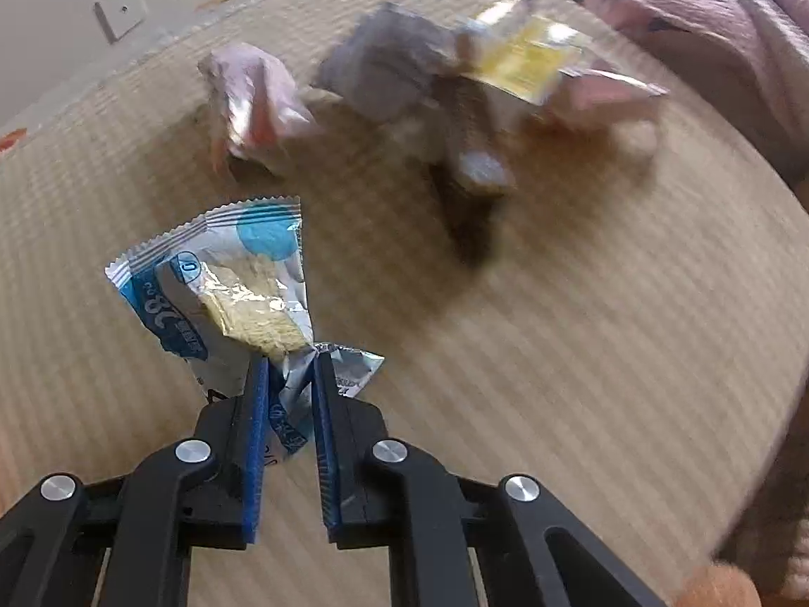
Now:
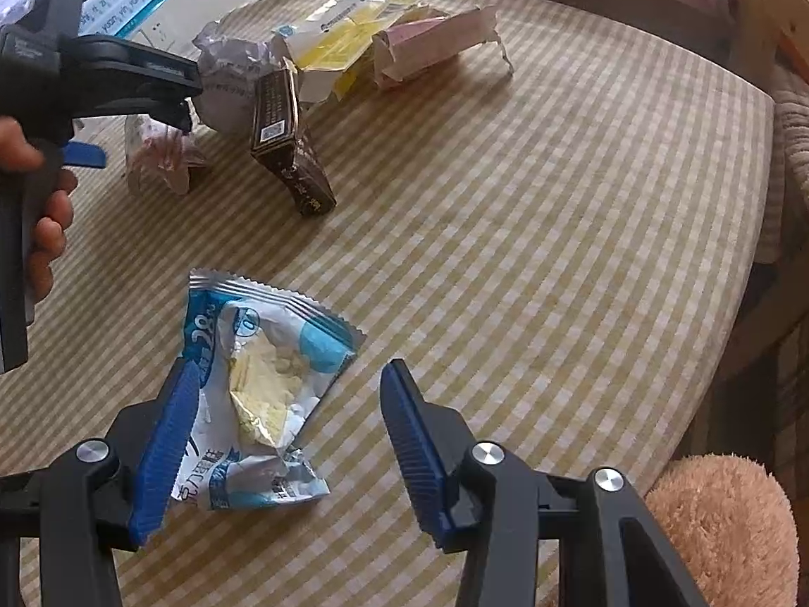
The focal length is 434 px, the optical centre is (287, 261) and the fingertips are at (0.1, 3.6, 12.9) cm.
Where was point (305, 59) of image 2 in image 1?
[485, 69]
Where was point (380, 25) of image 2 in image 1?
[558, 57]
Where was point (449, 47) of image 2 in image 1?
[628, 114]
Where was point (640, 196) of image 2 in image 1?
[744, 336]
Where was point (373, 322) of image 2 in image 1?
[534, 418]
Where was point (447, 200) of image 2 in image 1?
[608, 294]
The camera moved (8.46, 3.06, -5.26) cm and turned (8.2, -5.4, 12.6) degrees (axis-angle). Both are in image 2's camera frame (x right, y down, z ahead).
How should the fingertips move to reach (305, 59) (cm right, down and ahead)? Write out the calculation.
Same point in image 1: (485, 69)
Lens distortion: too large to triangulate
Depth ≈ 23.6 cm
Right of the camera ≈ 1.1 cm
Down from the camera ≈ -11.9 cm
Offset = (right, down, depth) − fingertips = (1.1, -11.9, 23.6) − (0.1, 3.6, 12.9) = (1.0, -15.5, 10.7) cm
Would the fingertips close on that exact spot? no
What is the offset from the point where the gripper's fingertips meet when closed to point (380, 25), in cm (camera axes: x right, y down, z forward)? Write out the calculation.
Same point in image 1: (558, 57)
Lens distortion: too large to triangulate
Depth ≈ 24.3 cm
Right of the camera ≈ 5.9 cm
Down from the camera ≈ -15.1 cm
Offset = (right, down, depth) − fingertips = (5.9, -15.1, 24.3) − (0.1, 3.6, 12.9) = (5.8, -18.7, 11.4) cm
Would the fingertips close on that exact spot? no
